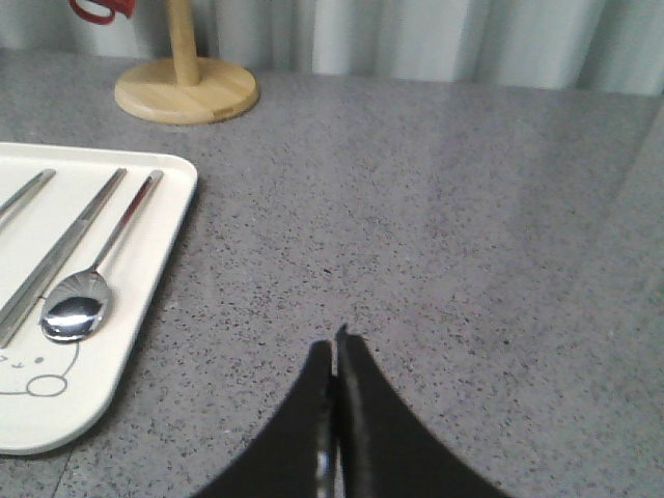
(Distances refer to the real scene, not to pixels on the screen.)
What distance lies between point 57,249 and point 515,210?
0.35 m

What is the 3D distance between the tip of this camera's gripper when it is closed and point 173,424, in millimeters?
181

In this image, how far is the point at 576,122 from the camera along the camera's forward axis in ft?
1.87

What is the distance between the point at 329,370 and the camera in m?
0.10

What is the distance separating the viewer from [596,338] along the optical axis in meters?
0.33

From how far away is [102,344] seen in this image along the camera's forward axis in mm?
297

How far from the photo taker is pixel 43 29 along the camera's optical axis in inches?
25.12

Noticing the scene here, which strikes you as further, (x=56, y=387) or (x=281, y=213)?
(x=281, y=213)

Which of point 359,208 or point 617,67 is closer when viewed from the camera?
point 359,208

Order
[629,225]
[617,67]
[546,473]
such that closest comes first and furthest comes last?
[546,473] < [629,225] < [617,67]

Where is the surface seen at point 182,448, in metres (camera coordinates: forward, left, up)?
(0.255, 0.073, -0.105)

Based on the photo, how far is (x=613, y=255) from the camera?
396 millimetres

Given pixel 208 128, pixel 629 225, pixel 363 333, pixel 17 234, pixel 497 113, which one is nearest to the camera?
pixel 363 333

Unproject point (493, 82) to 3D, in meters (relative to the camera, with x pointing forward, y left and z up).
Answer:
(0.638, -0.204, 0.192)

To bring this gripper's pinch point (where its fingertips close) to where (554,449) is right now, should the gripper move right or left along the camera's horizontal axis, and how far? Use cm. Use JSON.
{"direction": "right", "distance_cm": 11.5}

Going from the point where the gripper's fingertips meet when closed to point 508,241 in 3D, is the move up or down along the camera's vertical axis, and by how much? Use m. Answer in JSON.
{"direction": "up", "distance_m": 0.029}

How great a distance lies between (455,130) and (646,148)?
19.7cm

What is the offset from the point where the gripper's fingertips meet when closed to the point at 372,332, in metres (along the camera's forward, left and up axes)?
(0.203, -0.025, -0.028)

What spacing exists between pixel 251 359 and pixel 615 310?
0.25m

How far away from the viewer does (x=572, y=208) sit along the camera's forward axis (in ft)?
1.45

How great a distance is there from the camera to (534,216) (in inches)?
16.90

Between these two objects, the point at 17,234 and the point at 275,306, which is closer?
the point at 275,306

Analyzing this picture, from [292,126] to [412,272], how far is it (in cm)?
23.0

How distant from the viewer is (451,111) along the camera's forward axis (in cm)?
57.2

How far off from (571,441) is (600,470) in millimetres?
18

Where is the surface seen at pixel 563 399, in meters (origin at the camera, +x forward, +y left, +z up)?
(0.292, -0.133, -0.092)

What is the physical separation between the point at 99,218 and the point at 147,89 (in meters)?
0.20
